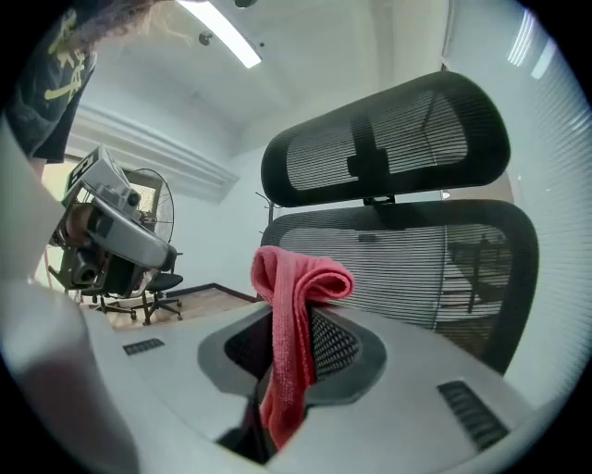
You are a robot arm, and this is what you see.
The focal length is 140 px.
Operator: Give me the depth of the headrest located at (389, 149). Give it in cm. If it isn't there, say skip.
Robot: 16 cm
